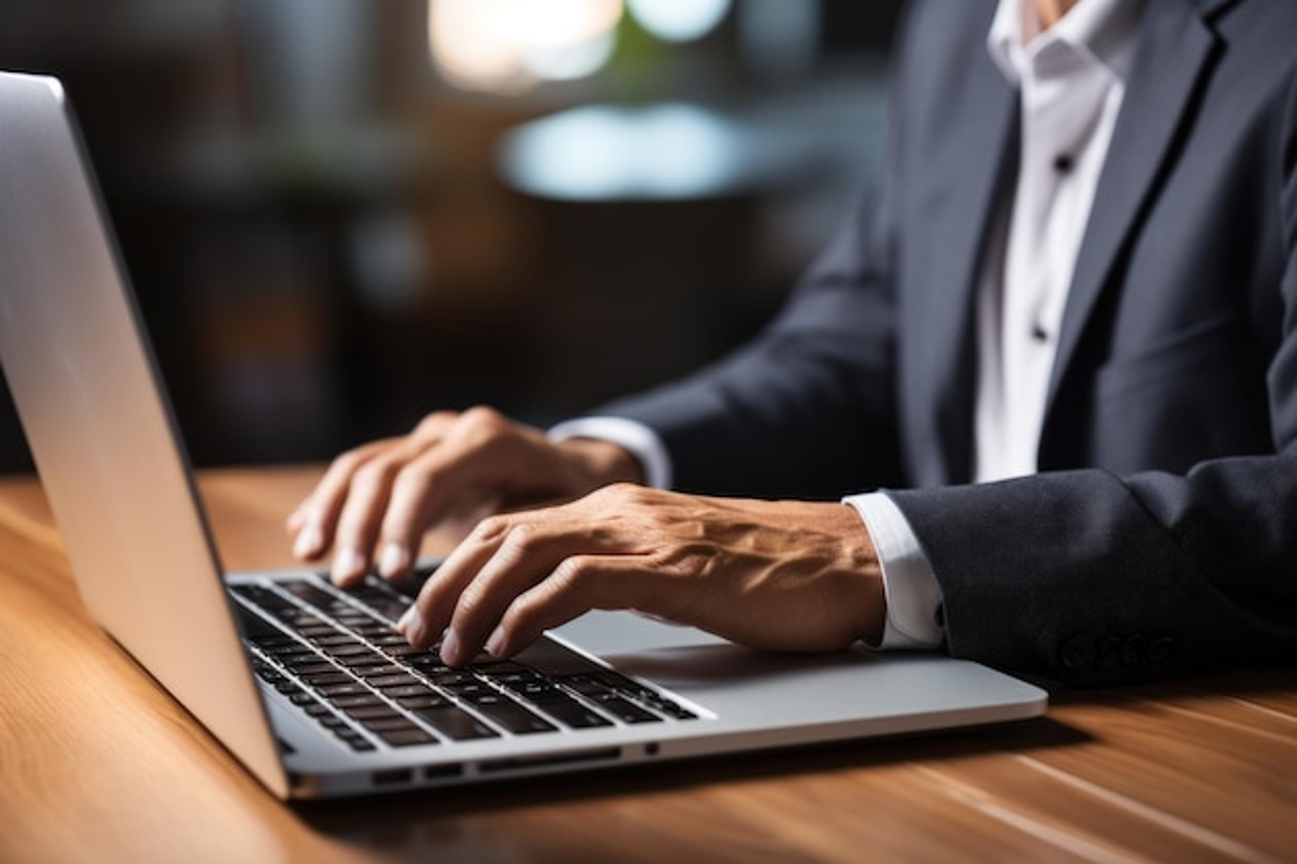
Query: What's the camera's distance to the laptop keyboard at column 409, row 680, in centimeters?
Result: 111.8
